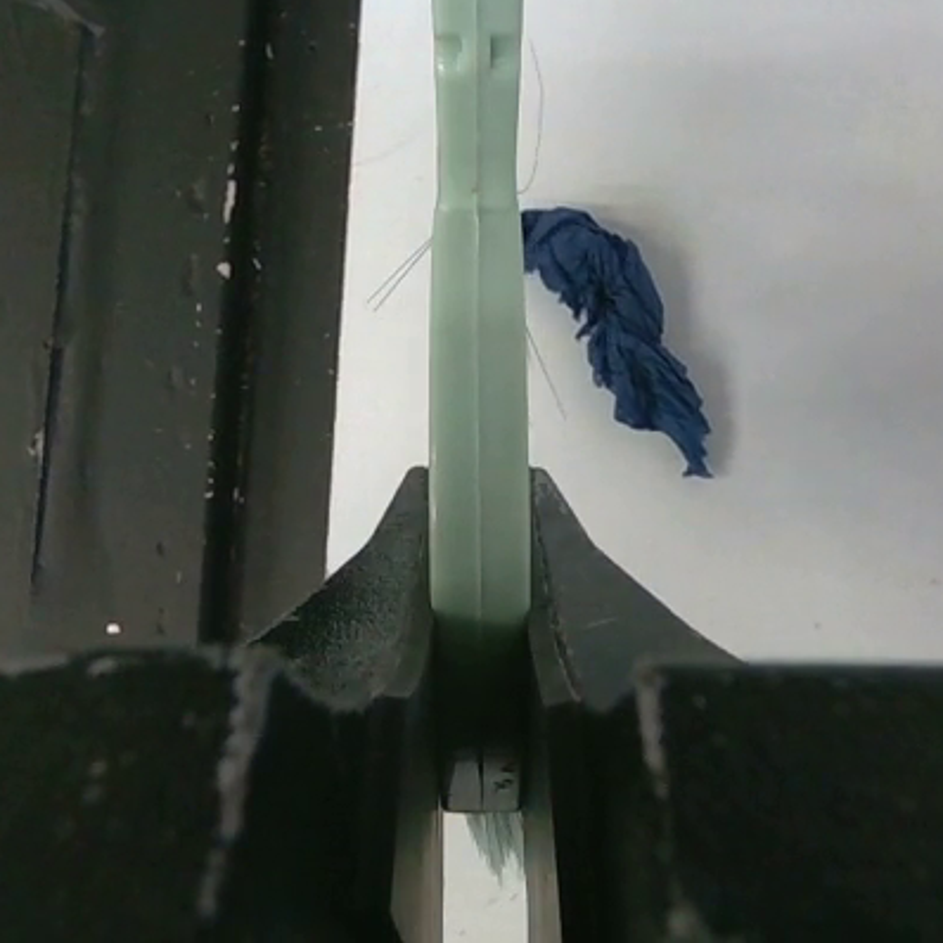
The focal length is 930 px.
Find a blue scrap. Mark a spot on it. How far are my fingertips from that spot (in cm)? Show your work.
Where the fingertips would meet: at (484, 485), depth ≈ 14.9 cm
Blue scrap: at (584, 261), depth ≈ 30.1 cm
Forward = object depth - fingertip depth = 30.1 - 14.9 = 15.2 cm
Right of the fingertips ≈ 3.1 cm
Down from the fingertips ≈ -5.5 cm
Distance = √(forward² + right² + down²) = √(15.2² + 3.1² + (-5.5)²) = 16.5 cm
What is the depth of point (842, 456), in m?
0.303
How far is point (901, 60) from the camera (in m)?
0.313
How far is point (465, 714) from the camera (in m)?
0.097
